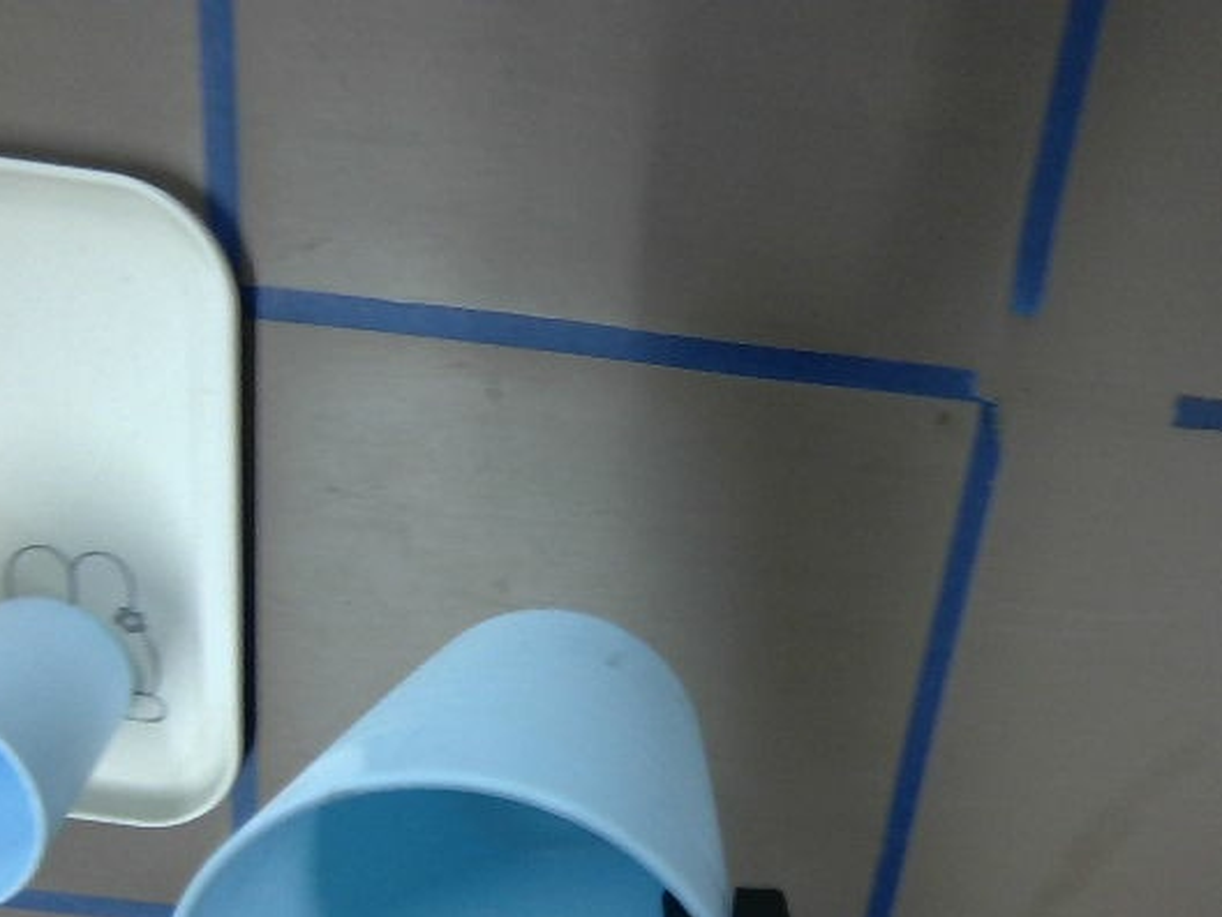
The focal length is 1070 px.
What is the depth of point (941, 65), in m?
0.300
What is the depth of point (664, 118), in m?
0.305
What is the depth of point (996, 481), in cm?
34.6
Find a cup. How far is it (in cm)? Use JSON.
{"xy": [453, 883], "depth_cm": 19.7}
